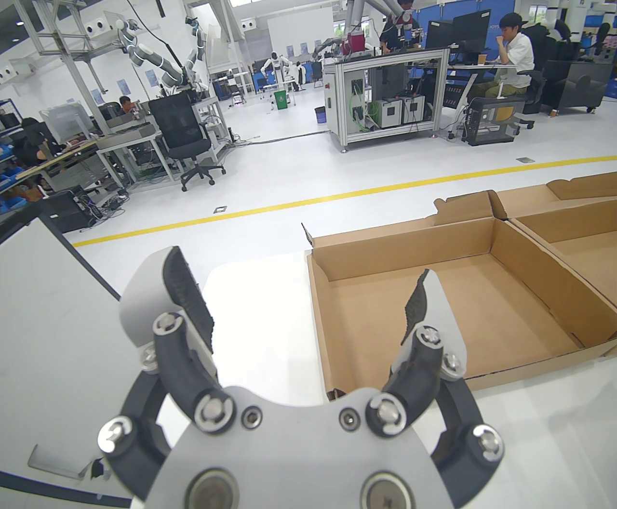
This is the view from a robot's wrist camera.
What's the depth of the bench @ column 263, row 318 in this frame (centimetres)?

37.9

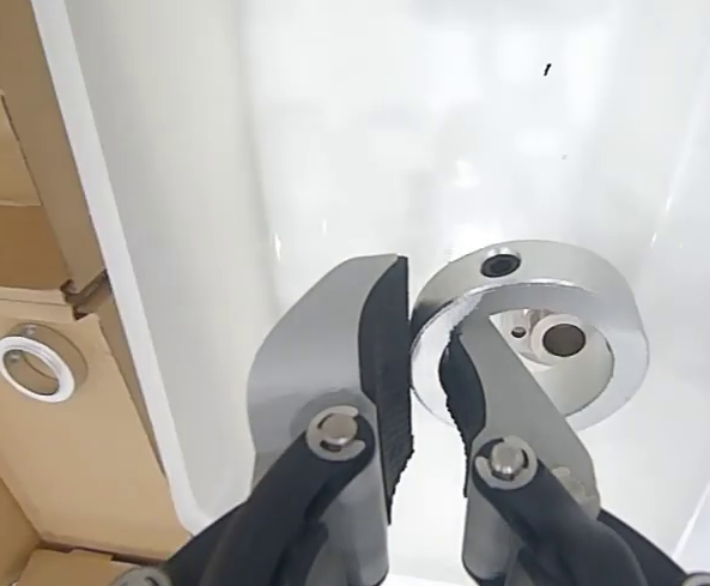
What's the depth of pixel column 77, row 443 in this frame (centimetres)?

40.3

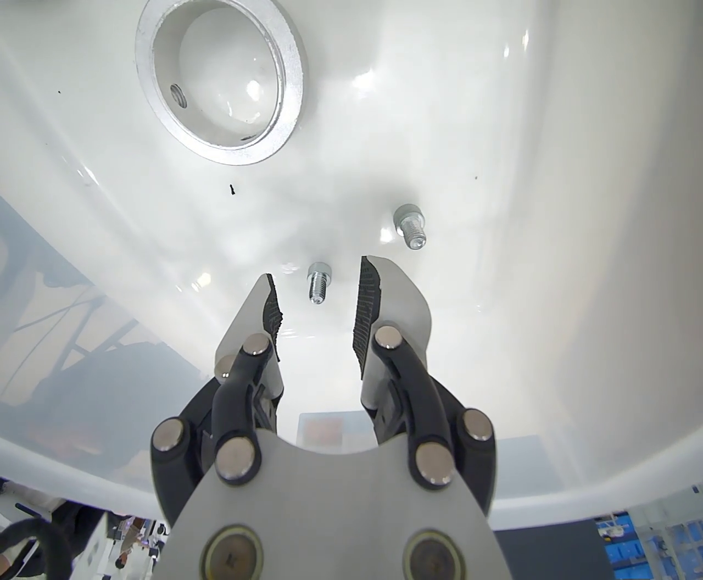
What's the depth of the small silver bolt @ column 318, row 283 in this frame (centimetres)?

13.2

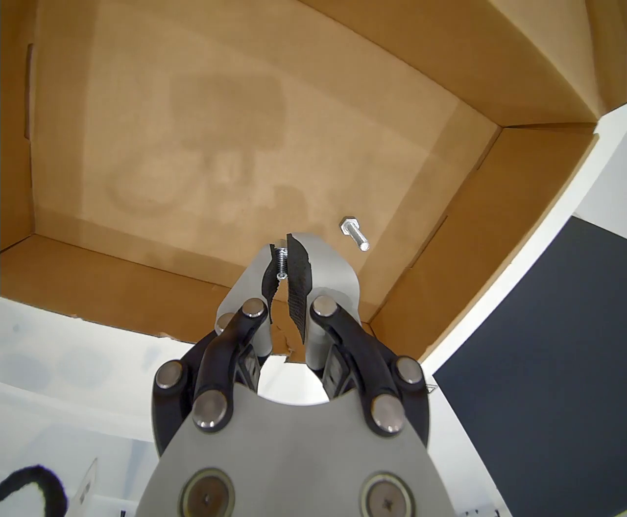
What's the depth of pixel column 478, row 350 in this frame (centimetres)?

75.2

